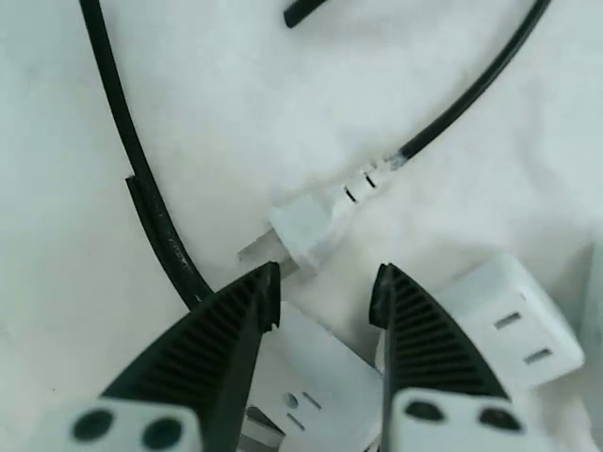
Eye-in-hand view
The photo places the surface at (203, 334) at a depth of 10cm.
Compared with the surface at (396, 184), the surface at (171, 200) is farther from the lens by 2cm.
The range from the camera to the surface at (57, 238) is 17cm.
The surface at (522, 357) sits 11cm from the camera.
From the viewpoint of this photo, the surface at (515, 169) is 12cm away.
